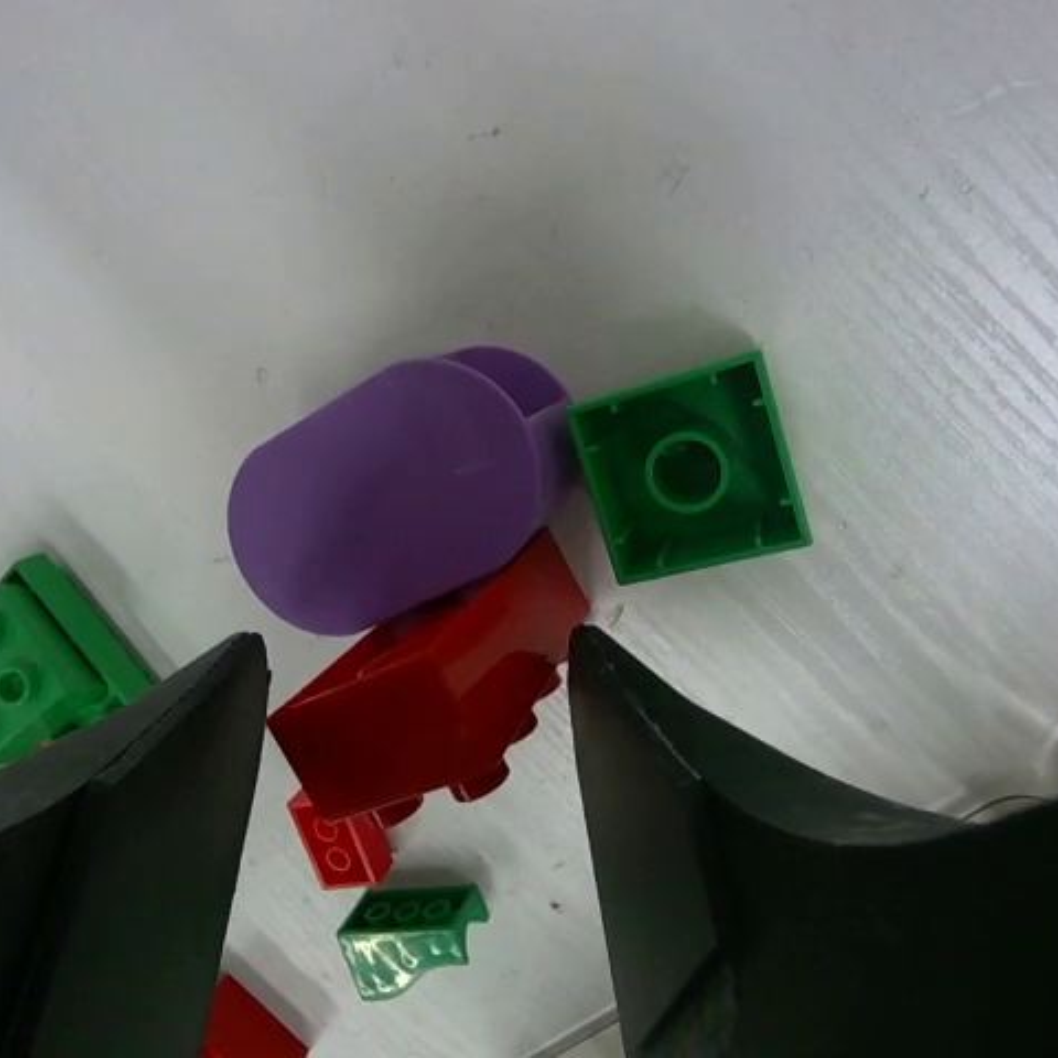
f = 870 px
Query: Working right-to-left across the frame, which of the small red lego located at (422,706) and the green brick located at (686,461) gets handled last, the green brick located at (686,461) or the small red lego located at (422,706)?
Result: the small red lego
Query: If motion from the green brick located at (686,461)'s position to the small red lego located at (422,706)'s position continued one more equal step, would it end up to the left or right of the small red lego located at (422,706)?
Result: left
